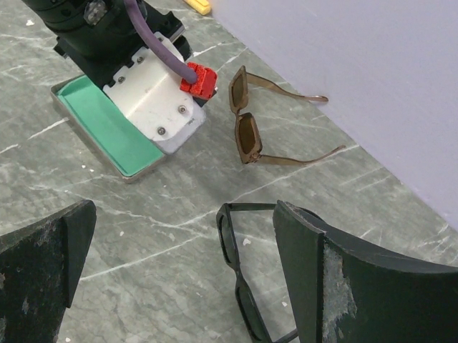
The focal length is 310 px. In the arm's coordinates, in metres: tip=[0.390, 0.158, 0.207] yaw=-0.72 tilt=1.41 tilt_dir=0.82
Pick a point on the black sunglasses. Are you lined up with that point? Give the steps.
Black sunglasses: at (237, 271)
Going straight down, the gripper lands at: (151, 284)
Error right in the picture ≈ 0.092 m
Error up in the picture ≈ 0.017 m
Picture right, in the arm's axes = (cos(yaw), sin(yaw)) = (cos(-0.72), sin(-0.72)) = (0.752, -0.659)
Picture up, in the arm's axes = (-sin(yaw), cos(yaw)) = (0.659, 0.752)
Move = error right × picture right + error up × picture up = 0.092 × (0.752, -0.659) + 0.017 × (0.659, 0.752) = (0.080, -0.048) m
Target = tip + move = (0.390, 0.158) + (0.080, -0.048) = (0.470, 0.110) m
Length of the move = √(0.080² + (-0.048)²) = 0.093 m
Lined up (within 0.02 m)? 0.093 ≥ 0.02, so no
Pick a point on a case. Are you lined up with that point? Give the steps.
Case: at (109, 128)
Going straight down, the gripper lands at: (151, 284)
Error right in the picture ≈ -0.067 m
Error up in the picture ≈ 0.184 m
Picture right, in the arm's axes = (cos(yaw), sin(yaw)) = (cos(-0.72), sin(-0.72)) = (0.752, -0.659)
Picture up, in the arm's axes = (-sin(yaw), cos(yaw)) = (0.659, 0.752)
Move = error right × picture right + error up × picture up = -0.067 × (0.752, -0.659) + 0.184 × (0.659, 0.752) = (0.071, 0.183) m
Target = tip + move = (0.390, 0.158) + (0.071, 0.183) = (0.461, 0.341) m
Length of the move = √(0.071² + 0.183²) = 0.196 m
Lined up (within 0.02 m)? 0.196 ≥ 0.02, so no
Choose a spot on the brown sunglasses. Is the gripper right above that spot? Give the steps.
Brown sunglasses: at (248, 118)
Going straight down, the gripper lands at: (151, 284)
Error right in the picture ≈ 0.105 m
Error up in the picture ≈ 0.200 m
Picture right, in the arm's axes = (cos(yaw), sin(yaw)) = (cos(-0.72), sin(-0.72)) = (0.752, -0.659)
Picture up, in the arm's axes = (-sin(yaw), cos(yaw)) = (0.659, 0.752)
Move = error right × picture right + error up × picture up = 0.105 × (0.752, -0.659) + 0.200 × (0.659, 0.752) = (0.211, 0.081) m
Target = tip + move = (0.390, 0.158) + (0.211, 0.081) = (0.601, 0.239) m
Length of the move = √(0.211² + 0.081²) = 0.226 m
Lined up (within 0.02 m)? 0.226 ≥ 0.02, so no
